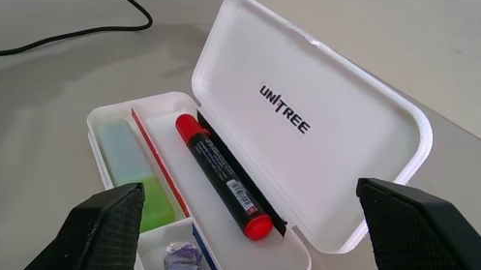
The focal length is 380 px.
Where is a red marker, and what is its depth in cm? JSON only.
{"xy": [254, 222], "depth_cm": 22.5}
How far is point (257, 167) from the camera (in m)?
0.257
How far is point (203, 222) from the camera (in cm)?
24.5
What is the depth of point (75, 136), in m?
0.309
